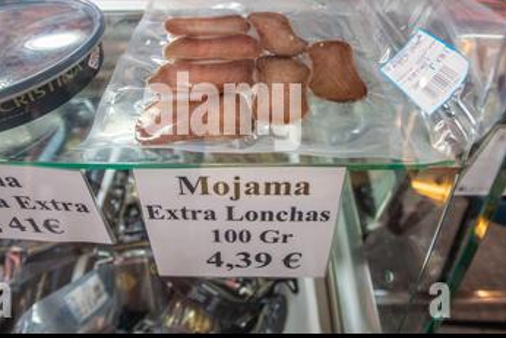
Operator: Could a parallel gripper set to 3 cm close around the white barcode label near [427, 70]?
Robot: No
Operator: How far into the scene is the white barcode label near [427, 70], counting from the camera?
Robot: Seen from the camera, the white barcode label near [427, 70] lies at a depth of 33.4 cm.
